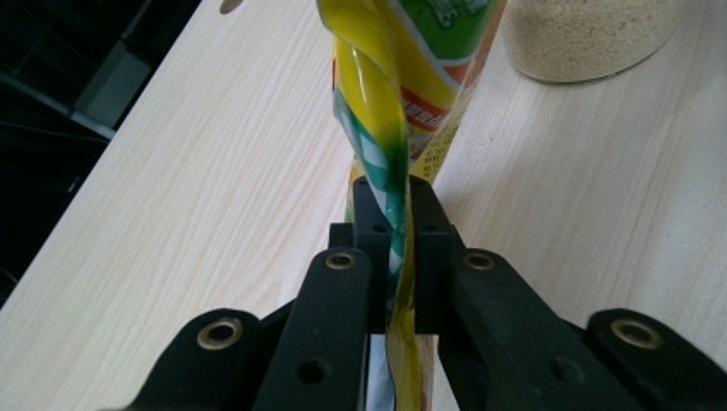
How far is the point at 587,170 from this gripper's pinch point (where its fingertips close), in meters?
0.107

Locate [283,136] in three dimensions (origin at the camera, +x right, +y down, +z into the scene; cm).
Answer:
(-6.1, -5.3, 28.4)

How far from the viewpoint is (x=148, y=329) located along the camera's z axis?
0.273m

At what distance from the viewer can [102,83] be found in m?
1.367

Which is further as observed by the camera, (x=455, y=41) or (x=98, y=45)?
(x=98, y=45)

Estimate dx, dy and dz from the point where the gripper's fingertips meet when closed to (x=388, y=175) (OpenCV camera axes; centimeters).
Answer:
(-0.5, -0.8, -3.5)

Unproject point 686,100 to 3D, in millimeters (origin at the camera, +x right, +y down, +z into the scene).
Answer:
(137, -45, 157)

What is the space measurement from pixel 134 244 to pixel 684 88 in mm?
391

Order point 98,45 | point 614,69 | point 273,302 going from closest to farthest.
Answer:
point 614,69, point 273,302, point 98,45

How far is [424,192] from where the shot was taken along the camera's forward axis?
0.101 metres

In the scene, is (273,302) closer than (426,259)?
No

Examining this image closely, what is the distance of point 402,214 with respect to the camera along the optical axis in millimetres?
80

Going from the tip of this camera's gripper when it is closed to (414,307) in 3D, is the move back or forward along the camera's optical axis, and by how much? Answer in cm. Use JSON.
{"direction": "back", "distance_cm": 2.9}

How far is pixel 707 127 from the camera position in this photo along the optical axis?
0.149m

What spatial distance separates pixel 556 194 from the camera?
168 mm

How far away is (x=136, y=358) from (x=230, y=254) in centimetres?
10.4

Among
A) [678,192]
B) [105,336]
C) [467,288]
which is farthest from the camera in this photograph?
[105,336]

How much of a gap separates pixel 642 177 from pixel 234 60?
35.7cm

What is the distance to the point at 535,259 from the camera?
0.530 ft

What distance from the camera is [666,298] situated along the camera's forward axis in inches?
5.29

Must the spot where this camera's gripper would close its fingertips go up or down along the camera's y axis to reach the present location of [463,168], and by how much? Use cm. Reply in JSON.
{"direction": "up", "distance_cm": 2.2}

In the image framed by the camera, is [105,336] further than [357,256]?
Yes

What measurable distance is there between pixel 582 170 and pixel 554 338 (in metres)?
0.136

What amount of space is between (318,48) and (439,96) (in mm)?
251

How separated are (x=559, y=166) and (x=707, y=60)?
73 mm

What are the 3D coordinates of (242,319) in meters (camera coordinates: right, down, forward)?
(-0.021, 0.020, 0.064)

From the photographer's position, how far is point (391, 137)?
74 millimetres
